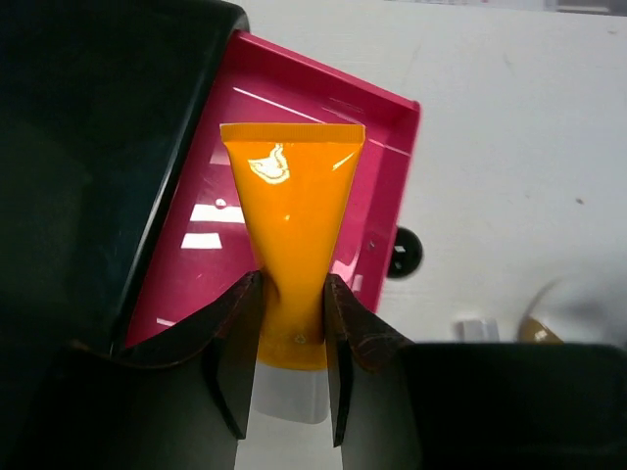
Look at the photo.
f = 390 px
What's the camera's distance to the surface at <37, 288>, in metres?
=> From where the picture was taken, the surface at <37, 288> is about 0.147 m away.
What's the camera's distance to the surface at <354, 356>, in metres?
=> From where the picture was taken, the surface at <354, 356> is about 0.070 m away.
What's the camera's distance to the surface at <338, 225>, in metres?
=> From where the picture was taken, the surface at <338, 225> is about 0.130 m away.
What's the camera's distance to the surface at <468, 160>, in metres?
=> From where the picture was taken, the surface at <468, 160> is about 0.374 m away.
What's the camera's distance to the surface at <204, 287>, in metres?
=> From where the picture was taken, the surface at <204, 287> is about 0.200 m away.
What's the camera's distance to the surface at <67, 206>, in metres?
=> From where the picture was taken, the surface at <67, 206> is about 0.154 m away.
